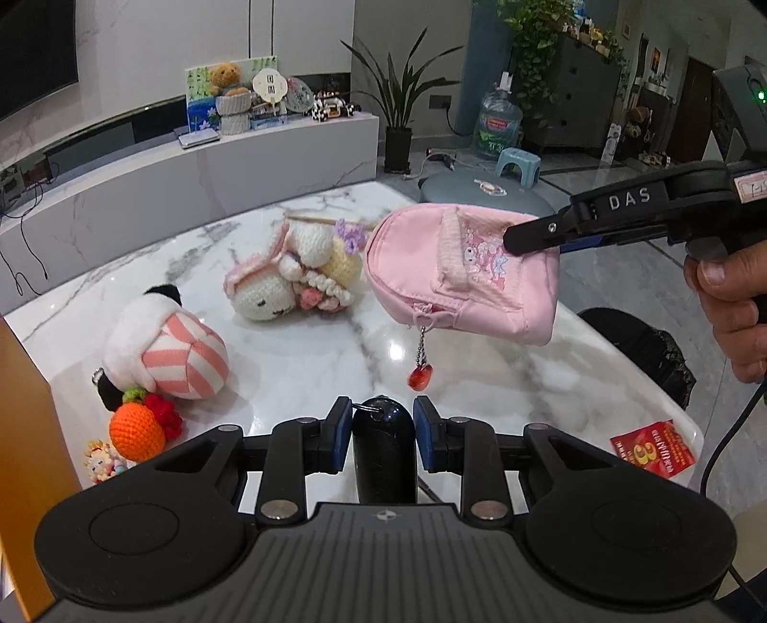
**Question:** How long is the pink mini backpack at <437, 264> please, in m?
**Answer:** 0.116 m.

